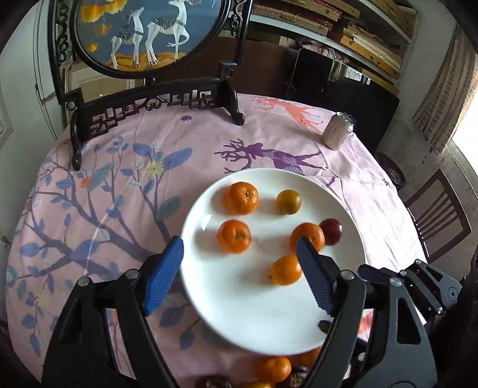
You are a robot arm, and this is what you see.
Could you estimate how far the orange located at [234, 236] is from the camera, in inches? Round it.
8
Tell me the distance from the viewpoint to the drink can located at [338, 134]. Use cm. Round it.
39
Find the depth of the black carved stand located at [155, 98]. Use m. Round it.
0.33
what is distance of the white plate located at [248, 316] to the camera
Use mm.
168
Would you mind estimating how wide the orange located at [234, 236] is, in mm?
40
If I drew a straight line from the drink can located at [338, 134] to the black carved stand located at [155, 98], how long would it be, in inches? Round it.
17
